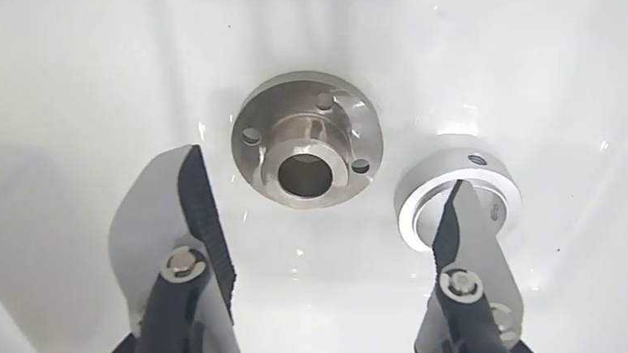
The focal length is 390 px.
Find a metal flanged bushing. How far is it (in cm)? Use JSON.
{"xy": [307, 134], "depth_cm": 12.6}
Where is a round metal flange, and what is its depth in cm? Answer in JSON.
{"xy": [423, 190], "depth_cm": 15.3}
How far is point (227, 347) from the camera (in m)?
0.093
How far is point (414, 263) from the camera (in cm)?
19.3
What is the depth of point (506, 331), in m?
0.084
